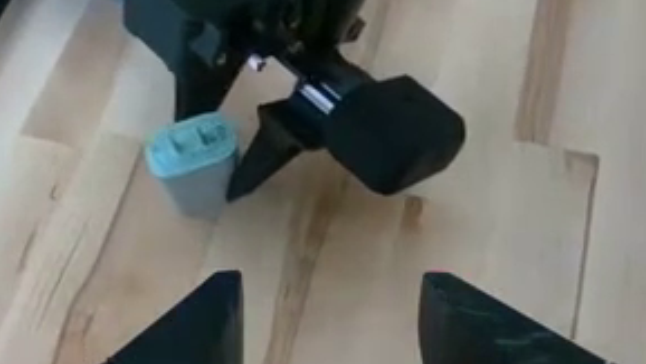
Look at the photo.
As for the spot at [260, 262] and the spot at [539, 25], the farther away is the spot at [539, 25].
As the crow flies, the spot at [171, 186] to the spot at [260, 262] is 59 millimetres.
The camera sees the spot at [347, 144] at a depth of 282 millimetres.
